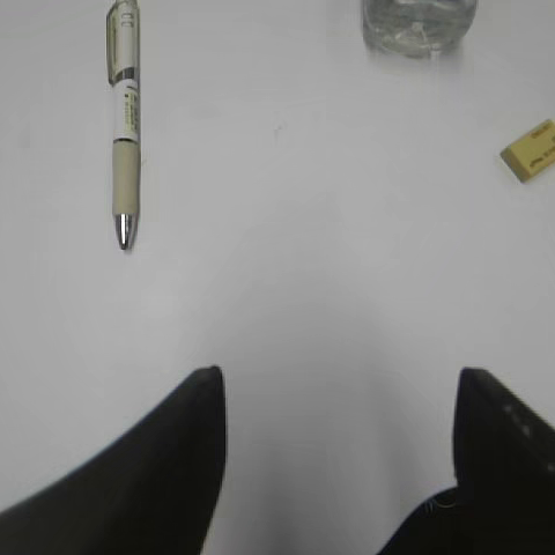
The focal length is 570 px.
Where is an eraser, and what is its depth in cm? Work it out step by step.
Location: (534, 150)
Edges: (525, 134), (548, 167)
Size in pixels = sqrt((548 - 525)**2 + (167 - 134)**2) = 40 px
Real size ~ 2.2 cm
Distance = focal length * real size / size in pixels = 570 * 2.2 / 40 = 31.4 cm
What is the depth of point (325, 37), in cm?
32.3
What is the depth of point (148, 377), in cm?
26.5
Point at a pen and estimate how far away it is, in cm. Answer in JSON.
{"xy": [124, 116], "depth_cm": 28.6}
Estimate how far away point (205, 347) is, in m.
0.272
